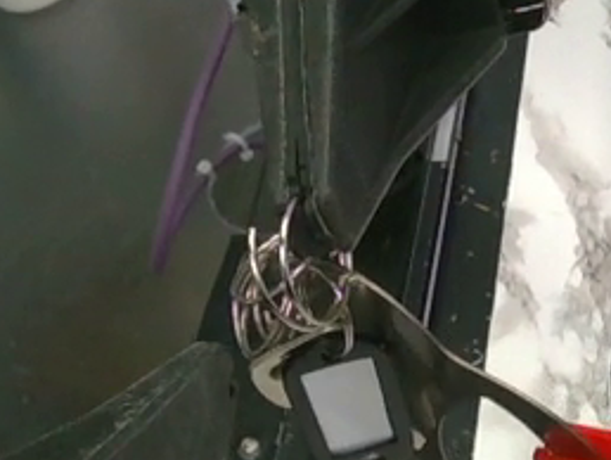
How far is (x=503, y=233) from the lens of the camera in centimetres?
52.7

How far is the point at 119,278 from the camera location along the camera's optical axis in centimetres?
58.1

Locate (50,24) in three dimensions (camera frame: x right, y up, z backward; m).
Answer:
(-0.192, 0.158, -0.756)

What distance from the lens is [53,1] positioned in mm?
769

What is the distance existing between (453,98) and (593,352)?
306 mm

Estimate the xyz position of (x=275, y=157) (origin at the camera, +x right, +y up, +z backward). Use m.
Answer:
(-0.004, 0.012, -0.161)

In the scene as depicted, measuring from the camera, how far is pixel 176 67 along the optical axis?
68.7cm

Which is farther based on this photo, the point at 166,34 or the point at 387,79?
the point at 166,34

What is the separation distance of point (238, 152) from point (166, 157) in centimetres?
4.9

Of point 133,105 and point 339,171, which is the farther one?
point 133,105

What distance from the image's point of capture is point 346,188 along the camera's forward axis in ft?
0.524

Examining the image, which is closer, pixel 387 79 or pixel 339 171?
pixel 339 171

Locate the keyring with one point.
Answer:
(275, 302)

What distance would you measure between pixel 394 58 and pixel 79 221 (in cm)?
46.4

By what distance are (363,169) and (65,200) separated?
1.626 ft

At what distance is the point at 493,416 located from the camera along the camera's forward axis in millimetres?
460

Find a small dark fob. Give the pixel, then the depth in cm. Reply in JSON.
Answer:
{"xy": [339, 404], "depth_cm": 17.2}

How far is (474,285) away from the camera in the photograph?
51.2 cm

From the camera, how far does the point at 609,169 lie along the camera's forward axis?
1.742ft
